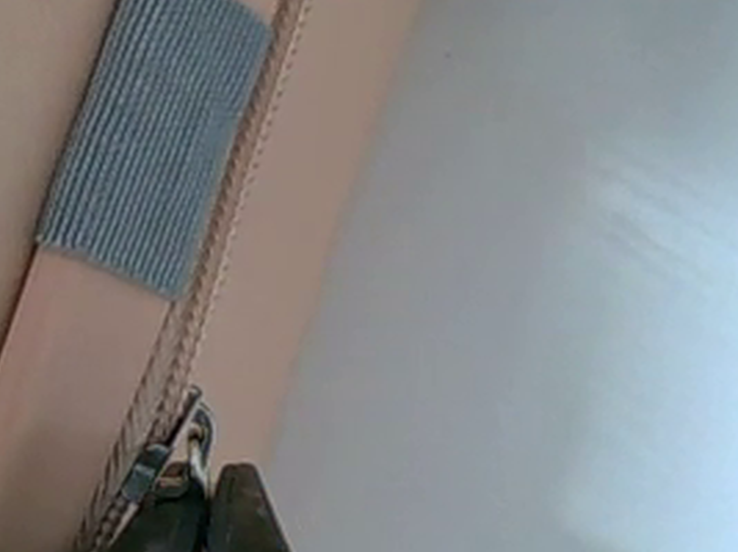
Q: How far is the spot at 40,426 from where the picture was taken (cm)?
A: 10.8
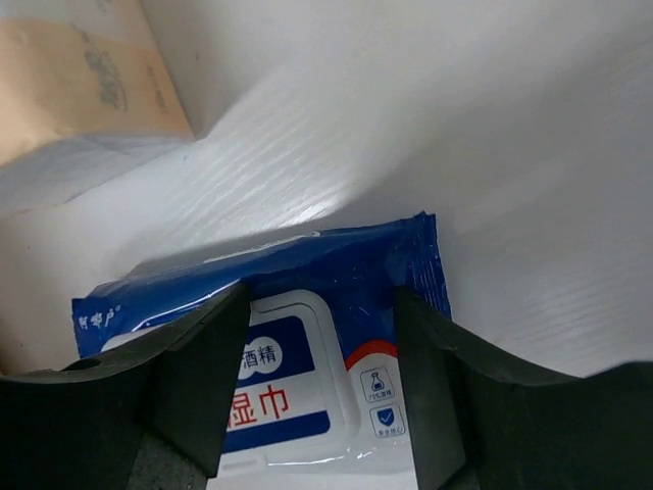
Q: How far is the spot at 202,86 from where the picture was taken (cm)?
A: 16.9
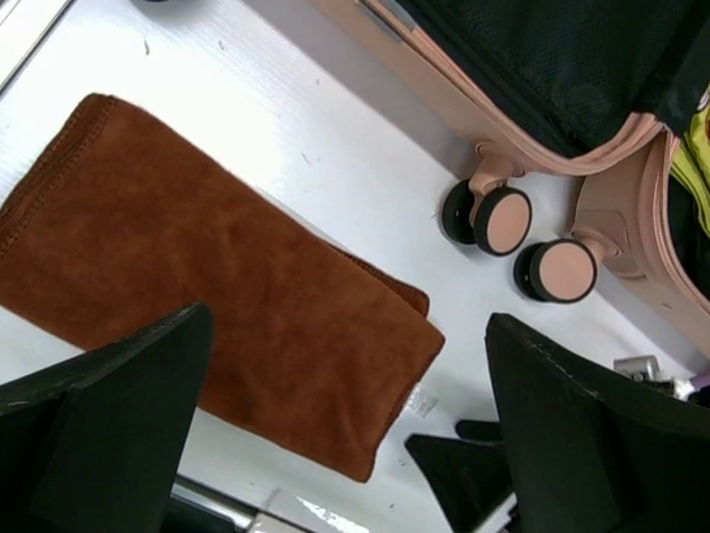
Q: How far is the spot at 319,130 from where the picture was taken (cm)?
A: 38.2
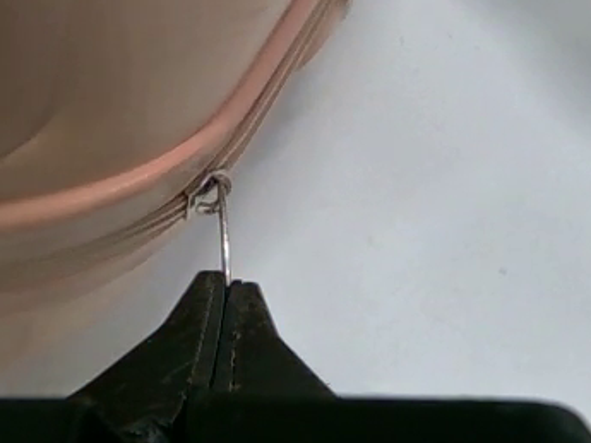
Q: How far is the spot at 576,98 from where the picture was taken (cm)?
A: 48.5
